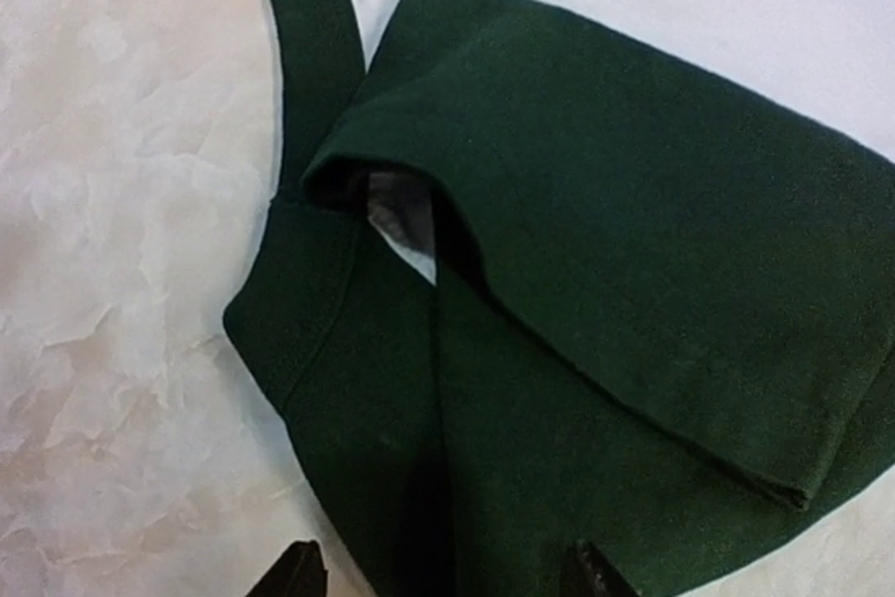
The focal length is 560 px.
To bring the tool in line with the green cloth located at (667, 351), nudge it right.
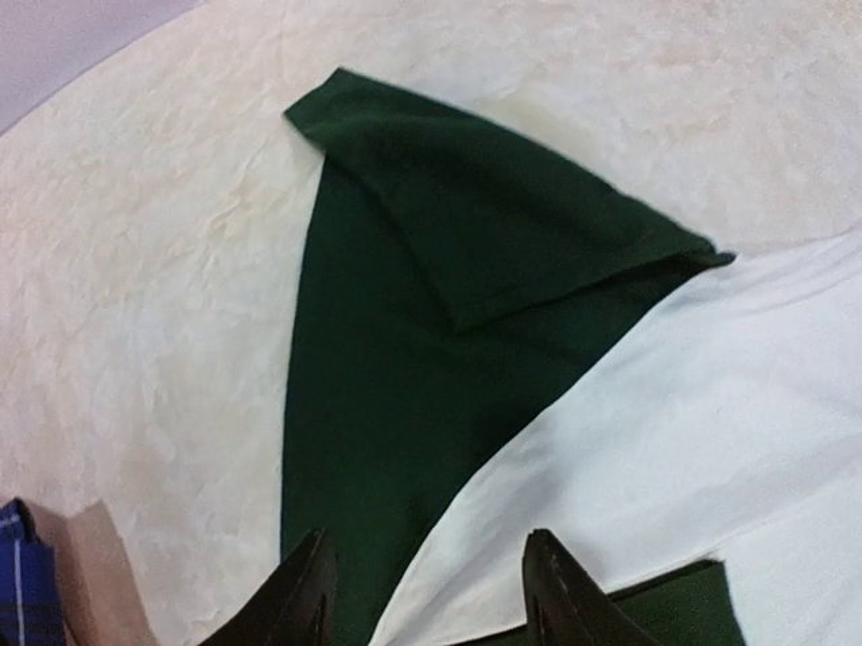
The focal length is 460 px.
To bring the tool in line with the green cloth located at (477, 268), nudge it right.
